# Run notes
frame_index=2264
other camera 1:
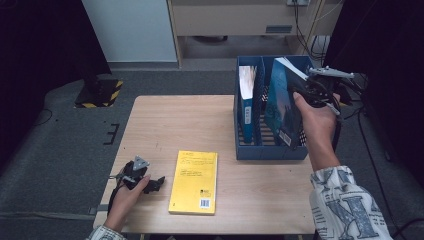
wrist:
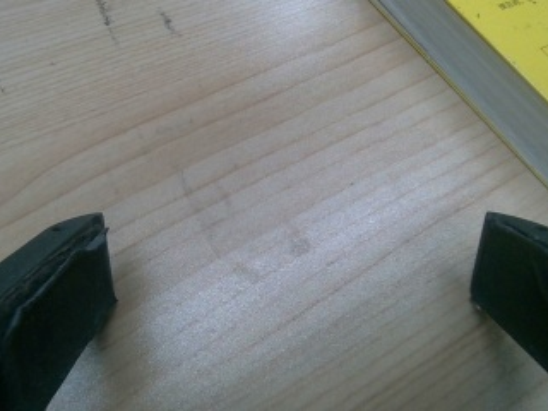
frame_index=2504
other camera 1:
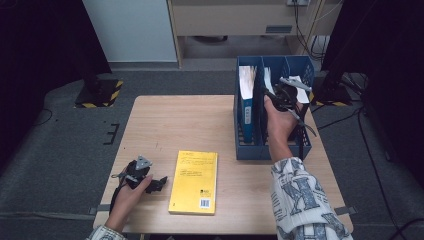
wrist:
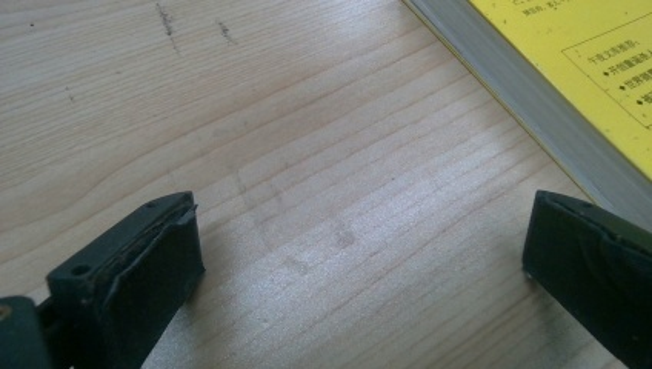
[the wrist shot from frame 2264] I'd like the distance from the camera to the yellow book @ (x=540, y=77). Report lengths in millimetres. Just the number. 110
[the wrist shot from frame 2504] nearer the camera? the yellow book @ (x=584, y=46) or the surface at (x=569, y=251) surface at (x=569, y=251)
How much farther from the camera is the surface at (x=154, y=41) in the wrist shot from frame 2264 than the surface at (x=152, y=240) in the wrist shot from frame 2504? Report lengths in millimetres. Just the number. 70
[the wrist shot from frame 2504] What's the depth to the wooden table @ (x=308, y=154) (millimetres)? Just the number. 114
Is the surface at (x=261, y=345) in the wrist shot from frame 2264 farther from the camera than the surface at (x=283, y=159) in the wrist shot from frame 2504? no
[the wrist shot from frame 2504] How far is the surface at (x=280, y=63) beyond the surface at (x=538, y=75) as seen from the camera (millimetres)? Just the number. 27
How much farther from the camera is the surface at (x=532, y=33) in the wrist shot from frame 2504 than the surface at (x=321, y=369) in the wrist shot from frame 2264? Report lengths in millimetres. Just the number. 20
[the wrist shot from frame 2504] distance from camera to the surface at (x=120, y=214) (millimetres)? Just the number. 106
